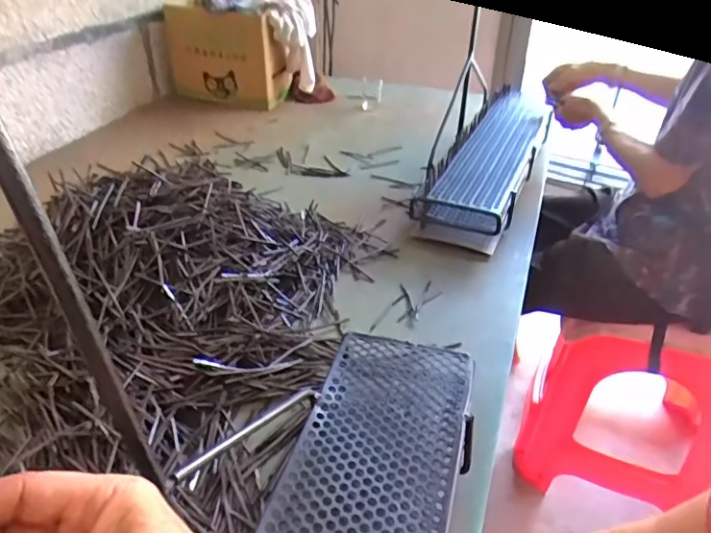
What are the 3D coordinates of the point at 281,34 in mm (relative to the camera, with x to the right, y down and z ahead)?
(-199, -622, 1460)

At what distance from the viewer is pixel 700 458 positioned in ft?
3.528

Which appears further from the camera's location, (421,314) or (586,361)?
(586,361)

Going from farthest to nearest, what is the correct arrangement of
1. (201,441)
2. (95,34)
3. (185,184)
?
(95,34), (185,184), (201,441)

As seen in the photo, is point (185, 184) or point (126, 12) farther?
point (126, 12)

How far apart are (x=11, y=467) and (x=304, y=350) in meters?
0.335

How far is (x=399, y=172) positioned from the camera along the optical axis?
1265 mm

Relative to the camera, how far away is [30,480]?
0.224 metres

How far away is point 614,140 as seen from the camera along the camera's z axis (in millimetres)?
981

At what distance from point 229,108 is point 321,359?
1.095 meters

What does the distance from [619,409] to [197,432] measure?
3.868 feet

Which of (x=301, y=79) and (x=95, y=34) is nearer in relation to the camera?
(x=95, y=34)

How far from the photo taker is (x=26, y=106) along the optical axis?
120.8cm

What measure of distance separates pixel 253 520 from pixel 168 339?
0.261 metres

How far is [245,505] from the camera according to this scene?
0.533 metres

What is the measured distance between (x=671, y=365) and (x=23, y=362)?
103.5 centimetres

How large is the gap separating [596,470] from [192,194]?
97.5 centimetres

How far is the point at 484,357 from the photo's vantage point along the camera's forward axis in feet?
2.428

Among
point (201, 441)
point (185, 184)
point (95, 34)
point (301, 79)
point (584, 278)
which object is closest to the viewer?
point (201, 441)

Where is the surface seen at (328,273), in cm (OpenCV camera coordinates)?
(-4.3, 1.0, 86.1)

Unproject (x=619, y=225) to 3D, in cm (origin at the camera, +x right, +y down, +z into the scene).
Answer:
(48.9, -7.7, 101.8)

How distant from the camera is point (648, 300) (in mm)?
982

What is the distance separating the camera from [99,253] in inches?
29.81
